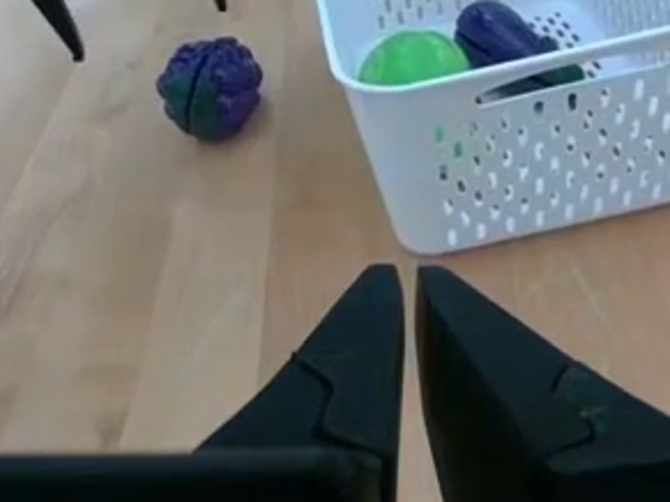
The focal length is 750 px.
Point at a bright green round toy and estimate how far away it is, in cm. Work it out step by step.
Location: (417, 56)
Endpoints: (367, 57), (466, 57)
Size in pixels = 466 − 367 = 99 px
Actual size ≈ 4.1 cm
Depth = focal length × actual size / size in pixels = 750 × 4.1 / 99 = 31.1 cm
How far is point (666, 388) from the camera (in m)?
0.226
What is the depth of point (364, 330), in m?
0.083
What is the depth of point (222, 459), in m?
0.036
